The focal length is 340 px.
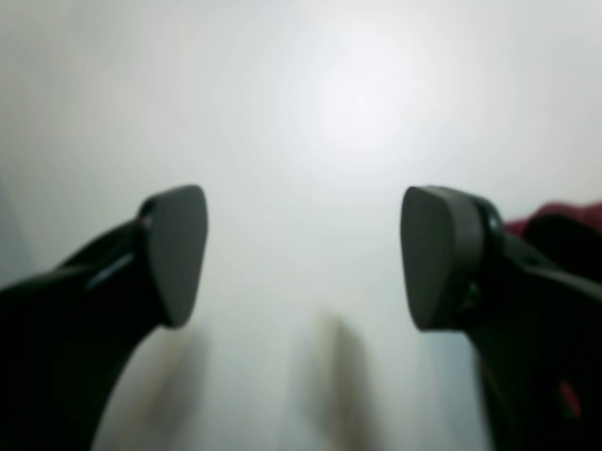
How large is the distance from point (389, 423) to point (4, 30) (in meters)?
0.33

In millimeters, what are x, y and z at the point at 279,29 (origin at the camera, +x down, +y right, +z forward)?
(-123, -13, 214)

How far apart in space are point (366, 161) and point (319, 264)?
6.5cm

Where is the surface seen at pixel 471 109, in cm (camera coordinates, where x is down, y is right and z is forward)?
(-6.8, 10.1, 20.0)

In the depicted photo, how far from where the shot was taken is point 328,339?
0.18m

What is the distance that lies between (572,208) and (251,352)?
0.639ft

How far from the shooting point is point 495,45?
20.6cm

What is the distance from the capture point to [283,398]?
179 millimetres

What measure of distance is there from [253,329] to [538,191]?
178mm

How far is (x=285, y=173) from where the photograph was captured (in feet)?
0.65

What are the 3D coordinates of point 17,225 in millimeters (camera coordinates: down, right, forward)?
(0, -165, 200)

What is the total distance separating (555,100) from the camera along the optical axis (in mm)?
199

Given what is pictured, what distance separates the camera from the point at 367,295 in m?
0.18

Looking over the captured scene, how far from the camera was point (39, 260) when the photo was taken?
196 millimetres

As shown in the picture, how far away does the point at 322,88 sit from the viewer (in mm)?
206

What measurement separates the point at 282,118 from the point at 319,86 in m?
0.03

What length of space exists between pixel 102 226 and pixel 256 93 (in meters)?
0.12

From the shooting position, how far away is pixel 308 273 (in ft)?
0.62
